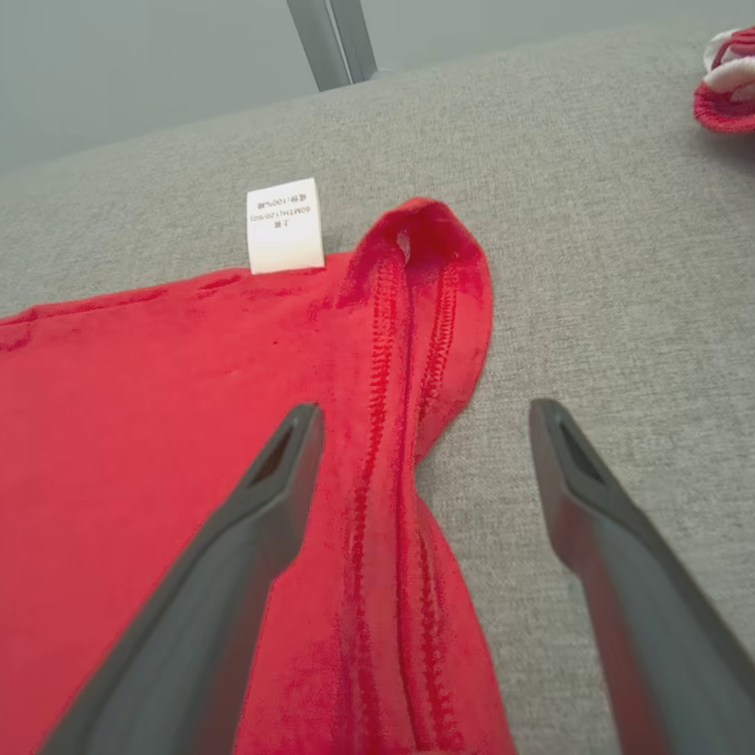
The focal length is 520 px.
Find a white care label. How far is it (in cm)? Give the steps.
Pixel: (283, 218)
Edges: (279, 186), (288, 270)
Size in pixels = √((288 − 279)² + (270 − 186)²) = 84 px
Physical size ≈ 3.1 cm
Depth = focal length × physical size / size in pixels = 520 × 3.1 / 84 = 19.2 cm
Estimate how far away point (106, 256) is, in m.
0.231
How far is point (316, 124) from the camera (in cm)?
27.6
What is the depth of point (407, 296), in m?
0.162
